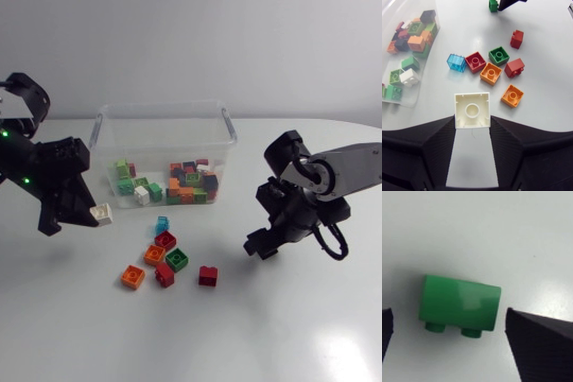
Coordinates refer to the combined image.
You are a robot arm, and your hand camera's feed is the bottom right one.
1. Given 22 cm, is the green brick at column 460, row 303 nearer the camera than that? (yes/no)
yes
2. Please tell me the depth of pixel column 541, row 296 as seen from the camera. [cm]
The depth is 14.2 cm.
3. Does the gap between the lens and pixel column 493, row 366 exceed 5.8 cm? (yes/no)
yes
